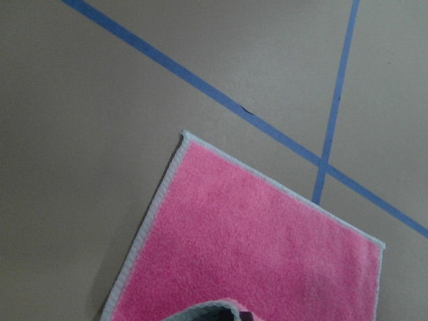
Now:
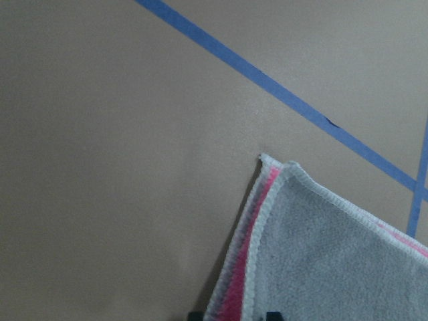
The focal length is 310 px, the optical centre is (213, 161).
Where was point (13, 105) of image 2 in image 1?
out of view
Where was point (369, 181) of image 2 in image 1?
[279, 157]
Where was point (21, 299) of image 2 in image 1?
out of view
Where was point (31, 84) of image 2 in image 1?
out of view
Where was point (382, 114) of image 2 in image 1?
[291, 104]
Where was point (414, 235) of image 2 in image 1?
[318, 201]
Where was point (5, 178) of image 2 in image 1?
out of view
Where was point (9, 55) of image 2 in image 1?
out of view
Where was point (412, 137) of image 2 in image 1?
[317, 123]
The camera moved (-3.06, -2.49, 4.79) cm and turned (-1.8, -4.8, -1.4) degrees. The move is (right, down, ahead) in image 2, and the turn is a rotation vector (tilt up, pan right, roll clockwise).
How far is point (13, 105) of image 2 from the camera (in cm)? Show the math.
Same point in image 1: out of view, so can't triangulate
Depth by eye ≈ 14.2 cm
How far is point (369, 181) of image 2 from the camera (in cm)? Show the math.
Same point in image 1: (279, 157)
Lens distortion: small
Without the rotation = (279, 157) rotated by (1.8, 4.8, 1.4) degrees = (307, 149)
Disparity in x = 307 − 369 = -62 px
Pixels from centre = 307 − 213 = 94 px
Depth = (focal length × move right − pixels from centre × move ahead) ÷ disparity = (310 × (-3.06) − 94 × 4.79) ÷ (-62) = (-948.6 − 450.26) ÷ (-62) = -1398.86 ÷ (-62) = 22.6 cm
